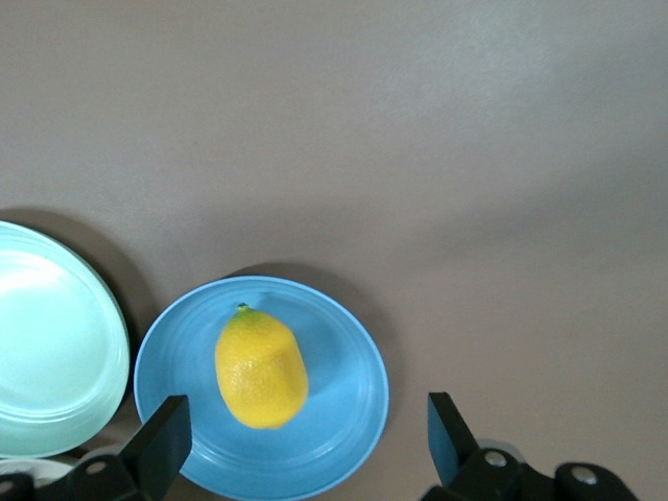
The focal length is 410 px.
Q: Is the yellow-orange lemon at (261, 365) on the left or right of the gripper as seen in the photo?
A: Left
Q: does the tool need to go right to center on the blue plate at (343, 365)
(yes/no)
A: Yes
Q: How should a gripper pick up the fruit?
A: Close the jaws gently around its middle so it doesn't get squashed or roll away.
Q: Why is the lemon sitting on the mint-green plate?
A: It isn't; the lemon is on the blue plate.
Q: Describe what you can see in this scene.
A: A yellow lemon rests on a round blue plate on a plain grey-beige surface. A pale mint-green plate is partly in view at the left, with the edge of something white below it. Two black gripper fingers reach in from the bottom, and the rest of the surface is mostly empty.
